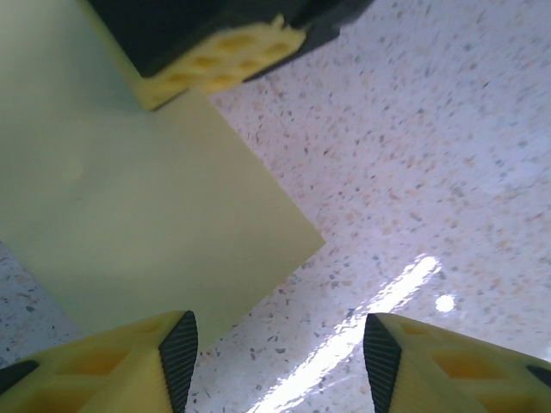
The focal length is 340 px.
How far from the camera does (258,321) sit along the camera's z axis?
141mm

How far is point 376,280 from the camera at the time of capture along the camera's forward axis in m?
0.151

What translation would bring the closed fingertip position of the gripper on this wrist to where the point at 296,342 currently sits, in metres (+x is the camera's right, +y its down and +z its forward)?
(0.008, 0.024, 0.049)

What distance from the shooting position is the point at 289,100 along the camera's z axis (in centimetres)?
15.5

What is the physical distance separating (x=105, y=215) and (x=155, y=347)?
0.275 ft

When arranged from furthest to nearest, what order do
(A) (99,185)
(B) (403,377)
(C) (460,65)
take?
(C) (460,65), (A) (99,185), (B) (403,377)

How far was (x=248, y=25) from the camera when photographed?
76mm

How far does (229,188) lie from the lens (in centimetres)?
14.3

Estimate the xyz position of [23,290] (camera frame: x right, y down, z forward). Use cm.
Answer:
(-9.8, 3.3, 12.8)

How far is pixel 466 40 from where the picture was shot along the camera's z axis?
17.4cm

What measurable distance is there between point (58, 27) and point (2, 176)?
2.65 inches

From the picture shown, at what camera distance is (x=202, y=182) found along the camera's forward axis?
0.142m

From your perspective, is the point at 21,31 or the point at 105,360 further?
the point at 21,31

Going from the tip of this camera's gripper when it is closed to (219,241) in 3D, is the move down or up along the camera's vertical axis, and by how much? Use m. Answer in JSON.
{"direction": "up", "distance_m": 0.019}

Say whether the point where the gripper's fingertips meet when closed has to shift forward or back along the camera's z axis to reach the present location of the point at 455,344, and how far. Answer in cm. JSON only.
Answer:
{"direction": "back", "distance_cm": 2.3}

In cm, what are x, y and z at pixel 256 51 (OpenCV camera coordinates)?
(-0.6, -4.4, 9.5)

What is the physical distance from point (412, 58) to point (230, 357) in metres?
0.165

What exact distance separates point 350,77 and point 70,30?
0.126 meters

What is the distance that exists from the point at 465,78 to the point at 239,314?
0.161 metres

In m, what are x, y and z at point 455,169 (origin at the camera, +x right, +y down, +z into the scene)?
(0.089, -0.018, 0.164)

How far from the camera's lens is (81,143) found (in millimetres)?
138

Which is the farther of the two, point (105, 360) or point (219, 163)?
point (219, 163)

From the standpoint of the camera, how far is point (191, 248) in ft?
0.455

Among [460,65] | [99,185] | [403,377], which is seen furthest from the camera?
[460,65]

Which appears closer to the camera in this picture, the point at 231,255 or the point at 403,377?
the point at 403,377

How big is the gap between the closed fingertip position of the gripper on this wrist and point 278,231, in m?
0.057

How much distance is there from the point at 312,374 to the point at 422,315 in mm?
57
